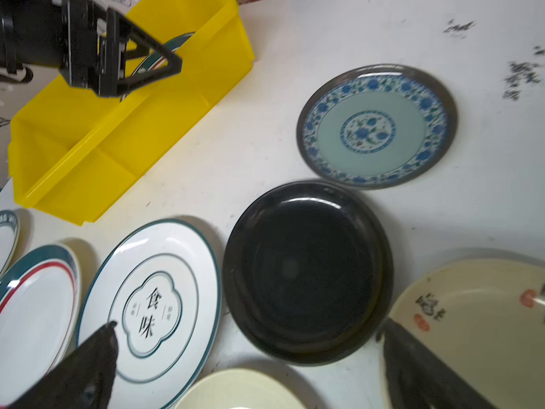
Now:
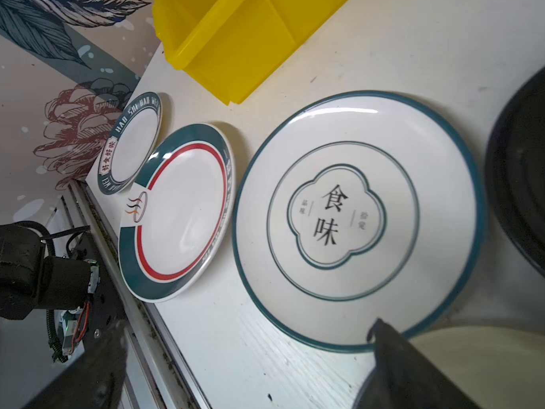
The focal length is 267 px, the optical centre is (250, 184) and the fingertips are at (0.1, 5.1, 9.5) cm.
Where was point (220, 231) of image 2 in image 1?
[63, 345]
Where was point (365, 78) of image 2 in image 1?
[178, 206]
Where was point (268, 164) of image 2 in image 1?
[108, 278]
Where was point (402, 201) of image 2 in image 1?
[191, 294]
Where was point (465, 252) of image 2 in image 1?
[211, 324]
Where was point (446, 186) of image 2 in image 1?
[209, 281]
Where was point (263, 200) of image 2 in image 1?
[104, 309]
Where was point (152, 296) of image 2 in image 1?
out of view
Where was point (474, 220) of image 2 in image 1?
[216, 302]
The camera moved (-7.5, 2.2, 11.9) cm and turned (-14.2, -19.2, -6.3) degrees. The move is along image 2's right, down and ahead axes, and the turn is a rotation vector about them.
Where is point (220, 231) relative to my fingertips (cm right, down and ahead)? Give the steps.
Match in image 1: (63, 345)
Lens distortion: small
Corrected for the turn = (63, 345) rotated by (14.2, 19.2, 6.3) degrees = (176, 237)
Disparity in x = 176 − 220 = -44 px
Pixels from centre = 176 − 250 = -74 px
Depth = (focal length × move right − pixels from centre × move ahead) ÷ disparity = (267 × (-7.5) − (-74) × 11.9) ÷ (-44) = (-2002.5 − (-880.6)) ÷ (-44) = -1121.9 ÷ (-44) = 25.5 cm
Right of the camera ≈ -2.8 cm
Down from the camera ≈ 4.1 cm
From the fingertips = (right, down, depth) − fingertips = (-2.8, 4.1, 25.5) − (0.1, 5.1, 9.5) = (-2.9, -1.0, 16.0) cm
Between the fingers? no
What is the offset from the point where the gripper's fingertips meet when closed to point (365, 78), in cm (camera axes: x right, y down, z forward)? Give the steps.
Match in image 1: (178, 206)
Lens distortion: small
Corrected for the turn = (178, 206) rotated by (14.2, 19.2, 6.3) degrees = (271, 136)
Disparity in x = 271 − 365 = -94 px
Pixels from centre = 271 − 250 = 21 px
Depth = (focal length × move right − pixels from centre × move ahead) ÷ disparity = (267 × (-7.5) − 21 × 11.9) ÷ (-94) = (-2002.5 − 249.9) ÷ (-94) = -2252.4 ÷ (-94) = 24.0 cm
Right of the camera ≈ 10.3 cm
Down from the camera ≈ -8.8 cm
From the fingertips = (right, down, depth) − fingertips = (10.3, -8.8, 24.0) − (0.1, 5.1, 9.5) = (10.2, -13.9, 14.5) cm
Between the fingers? no
